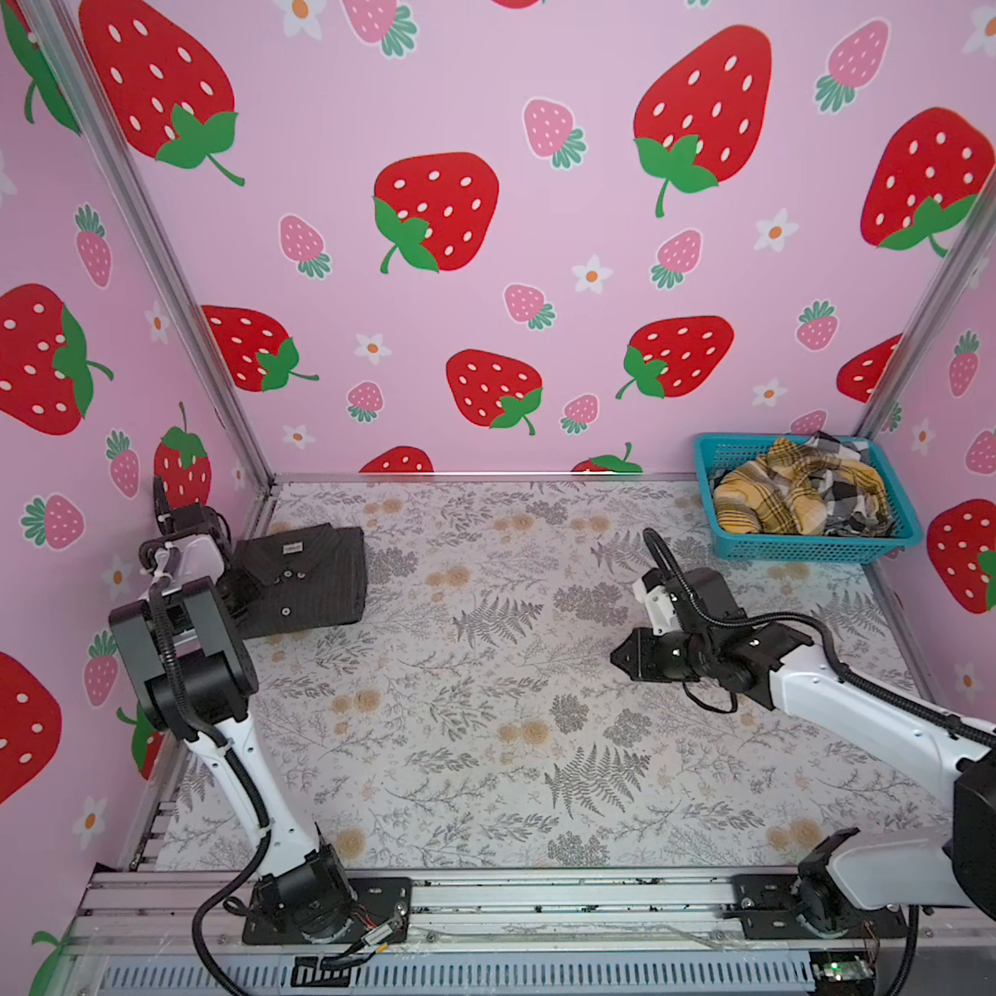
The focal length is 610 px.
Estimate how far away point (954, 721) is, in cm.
46.3
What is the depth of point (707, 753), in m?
0.883
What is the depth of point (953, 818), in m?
0.443
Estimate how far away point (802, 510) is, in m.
1.050
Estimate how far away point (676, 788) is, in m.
0.853
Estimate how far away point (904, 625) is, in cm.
107.6
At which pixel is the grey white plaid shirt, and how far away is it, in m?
(849, 510), 1.015 m
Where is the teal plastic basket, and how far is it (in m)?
(736, 547), 1.055 m
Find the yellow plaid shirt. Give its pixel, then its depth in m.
(773, 494), 1.056 m
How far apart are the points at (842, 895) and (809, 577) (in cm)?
56.9
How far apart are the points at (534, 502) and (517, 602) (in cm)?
23.9
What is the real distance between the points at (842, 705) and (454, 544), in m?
0.733
